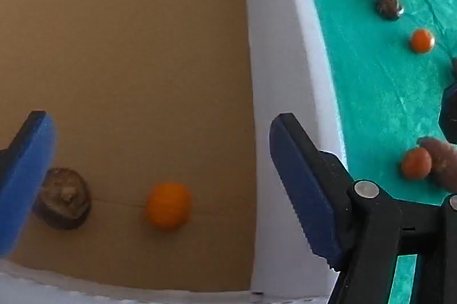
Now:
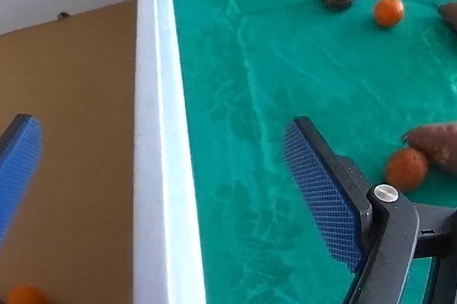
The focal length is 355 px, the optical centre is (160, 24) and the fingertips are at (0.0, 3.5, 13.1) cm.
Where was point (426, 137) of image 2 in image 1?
[436, 147]
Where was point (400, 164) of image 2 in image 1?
[416, 157]
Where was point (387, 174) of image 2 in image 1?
[404, 161]
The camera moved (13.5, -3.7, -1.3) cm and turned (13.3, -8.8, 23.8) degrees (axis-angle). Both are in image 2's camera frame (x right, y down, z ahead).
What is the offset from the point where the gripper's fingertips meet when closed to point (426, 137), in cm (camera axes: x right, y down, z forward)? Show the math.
Same point in image 1: (436, 147)
Lens distortion: too large to triangulate
Depth by eye ≈ 18.6 cm
Right of the camera ≈ 18.6 cm
Down from the camera ≈ 7.9 cm
Offset = (right, down, depth) − fingertips = (18.6, 7.9, 18.6) − (0.0, 3.5, 13.1) = (18.6, 4.4, 5.5) cm
Between the fingers? no
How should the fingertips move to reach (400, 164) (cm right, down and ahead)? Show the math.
Same point in image 1: (416, 157)
Lens distortion: too large to triangulate
Depth by eye ≈ 18.3 cm
Right of the camera ≈ 16.1 cm
Down from the camera ≈ 9.4 cm
Offset = (right, down, depth) − fingertips = (16.1, 9.4, 18.3) − (0.0, 3.5, 13.1) = (16.1, 5.9, 5.2) cm
Between the fingers? no
